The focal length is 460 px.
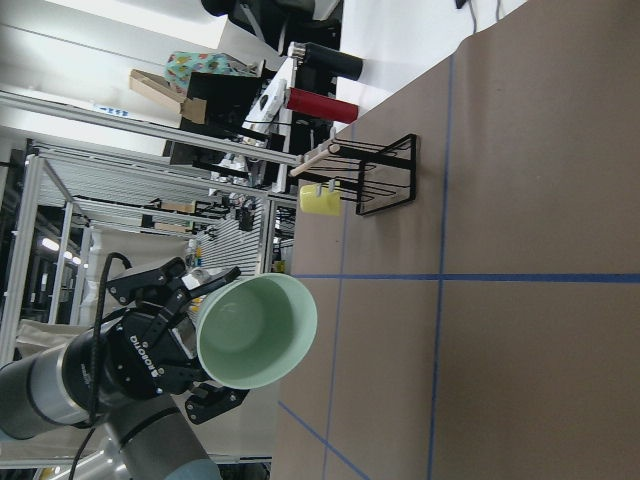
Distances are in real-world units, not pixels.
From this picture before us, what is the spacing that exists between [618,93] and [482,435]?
1.522 ft

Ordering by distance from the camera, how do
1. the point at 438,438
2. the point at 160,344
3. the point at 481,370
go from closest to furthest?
the point at 160,344 → the point at 481,370 → the point at 438,438

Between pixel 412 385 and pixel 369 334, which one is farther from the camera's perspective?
pixel 369 334

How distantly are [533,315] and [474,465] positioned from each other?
9.07 inches

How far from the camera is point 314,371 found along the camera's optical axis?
46.46 inches

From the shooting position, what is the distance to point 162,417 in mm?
490

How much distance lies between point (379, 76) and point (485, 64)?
0.606 metres

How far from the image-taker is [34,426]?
42.8 centimetres

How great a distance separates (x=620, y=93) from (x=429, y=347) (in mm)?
449

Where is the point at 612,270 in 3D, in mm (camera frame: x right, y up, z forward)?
(319, -35, 502)

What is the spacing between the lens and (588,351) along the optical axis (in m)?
0.513

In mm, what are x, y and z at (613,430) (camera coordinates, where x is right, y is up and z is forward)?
(305, -200, 477)

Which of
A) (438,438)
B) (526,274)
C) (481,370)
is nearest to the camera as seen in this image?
(526,274)

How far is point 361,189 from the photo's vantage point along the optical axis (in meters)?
1.034

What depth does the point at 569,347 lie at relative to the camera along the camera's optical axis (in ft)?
1.755

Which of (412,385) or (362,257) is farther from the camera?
(362,257)

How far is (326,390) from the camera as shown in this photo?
3.609ft

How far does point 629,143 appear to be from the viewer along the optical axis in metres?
0.505

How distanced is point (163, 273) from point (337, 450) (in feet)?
2.495

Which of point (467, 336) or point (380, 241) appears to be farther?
point (380, 241)

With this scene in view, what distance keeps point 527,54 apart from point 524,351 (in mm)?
411

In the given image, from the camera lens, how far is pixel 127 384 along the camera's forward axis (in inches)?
15.53

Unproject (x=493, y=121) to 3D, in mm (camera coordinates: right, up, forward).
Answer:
(262, 177, 697)
